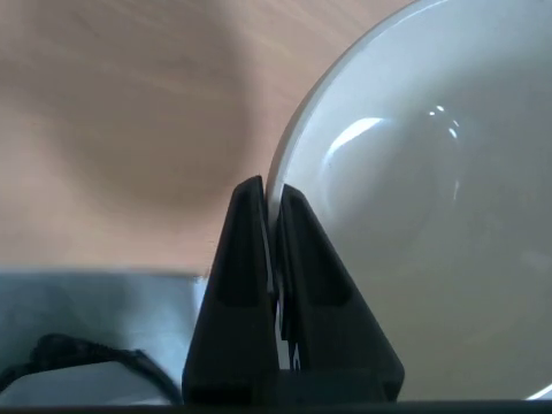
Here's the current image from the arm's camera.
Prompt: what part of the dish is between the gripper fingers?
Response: its rim

Prompt: How far does the bowl at (449, 197) lie from the point of view of this shot?
Response: 18.2 cm

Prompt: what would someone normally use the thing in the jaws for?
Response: It's normally used for holding or serving food.

Prompt: Answer this for the image: the point at (476, 214) closer to the camera than the point at (481, 81)? (Y/N)
Response: N

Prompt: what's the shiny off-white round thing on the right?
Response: It looks like a bowl.

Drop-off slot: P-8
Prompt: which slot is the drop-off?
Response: P-8

